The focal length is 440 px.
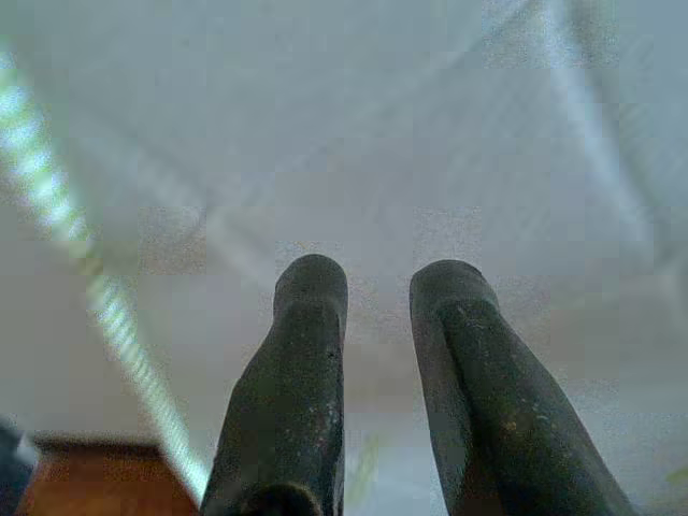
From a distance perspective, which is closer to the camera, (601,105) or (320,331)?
(320,331)

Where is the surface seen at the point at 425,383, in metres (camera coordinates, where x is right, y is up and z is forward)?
(0.015, -0.023, 0.083)

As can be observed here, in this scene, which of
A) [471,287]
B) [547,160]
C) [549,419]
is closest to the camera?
[549,419]

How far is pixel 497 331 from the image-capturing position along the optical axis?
0.223 ft

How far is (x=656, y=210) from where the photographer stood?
16.2 centimetres

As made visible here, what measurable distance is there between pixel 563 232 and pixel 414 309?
4.21 inches

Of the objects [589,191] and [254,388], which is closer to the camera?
[254,388]

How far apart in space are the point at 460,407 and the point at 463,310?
0.017 m

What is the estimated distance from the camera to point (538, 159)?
151mm

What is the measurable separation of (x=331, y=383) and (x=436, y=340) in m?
0.021

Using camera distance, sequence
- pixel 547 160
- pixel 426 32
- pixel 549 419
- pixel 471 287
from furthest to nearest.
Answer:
pixel 547 160 > pixel 426 32 > pixel 471 287 > pixel 549 419

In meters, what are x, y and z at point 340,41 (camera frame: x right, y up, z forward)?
(-0.002, 0.066, 0.131)

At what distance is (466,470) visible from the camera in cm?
6.2

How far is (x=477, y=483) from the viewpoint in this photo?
0.192ft

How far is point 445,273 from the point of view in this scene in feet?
0.288

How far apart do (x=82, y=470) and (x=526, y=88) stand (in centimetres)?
100.8

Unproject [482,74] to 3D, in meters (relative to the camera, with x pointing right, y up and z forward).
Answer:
(0.042, 0.057, 0.133)

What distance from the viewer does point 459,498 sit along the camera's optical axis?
0.064 m

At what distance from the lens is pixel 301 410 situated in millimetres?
58

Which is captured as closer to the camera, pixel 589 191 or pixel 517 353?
pixel 517 353

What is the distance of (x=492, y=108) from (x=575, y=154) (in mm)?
35

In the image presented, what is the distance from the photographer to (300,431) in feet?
0.184

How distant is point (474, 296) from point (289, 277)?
38 mm
